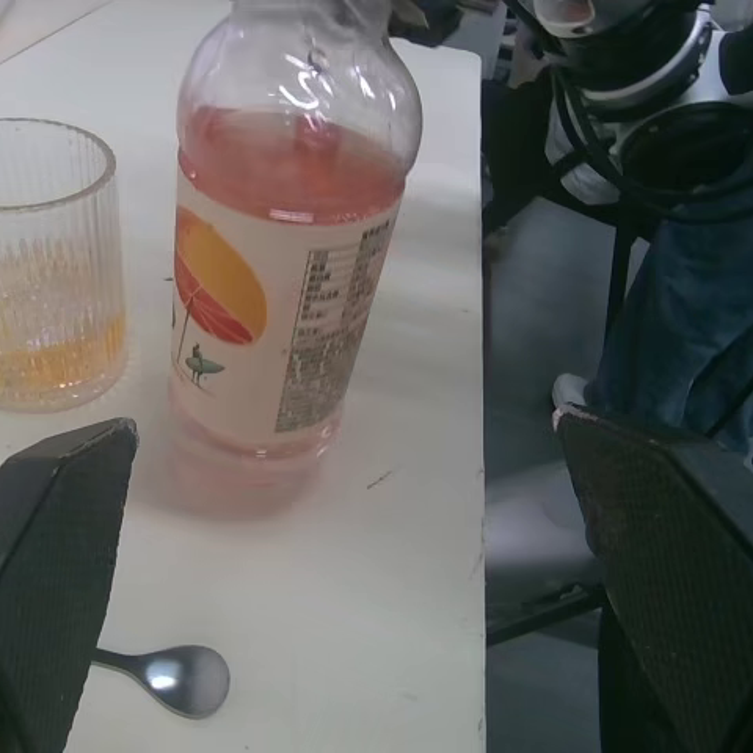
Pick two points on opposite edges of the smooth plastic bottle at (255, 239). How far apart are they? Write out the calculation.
True span ≈ 5.6 cm
Edge pixels: (177, 237), (386, 243)
Span in the image = sqrt((386 - 177)^2 + (243 - 237)^2) = 209 px
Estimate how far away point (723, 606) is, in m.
0.07
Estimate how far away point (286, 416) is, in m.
0.19
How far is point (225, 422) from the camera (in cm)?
19.7
